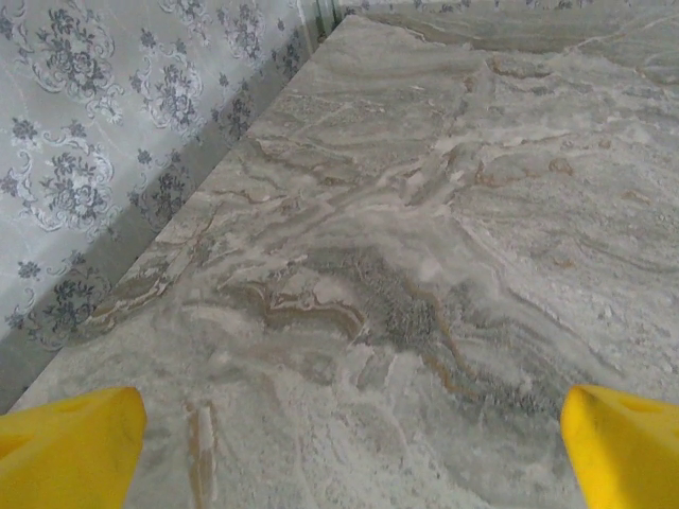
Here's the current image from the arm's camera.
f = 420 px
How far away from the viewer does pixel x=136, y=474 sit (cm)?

Depth: 17.8 centimetres.

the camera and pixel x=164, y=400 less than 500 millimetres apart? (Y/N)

Y

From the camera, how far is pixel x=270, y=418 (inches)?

Estimated at 7.2 inches.

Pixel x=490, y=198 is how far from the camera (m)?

I'd say 0.243 metres.

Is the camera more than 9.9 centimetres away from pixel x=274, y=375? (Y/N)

Y

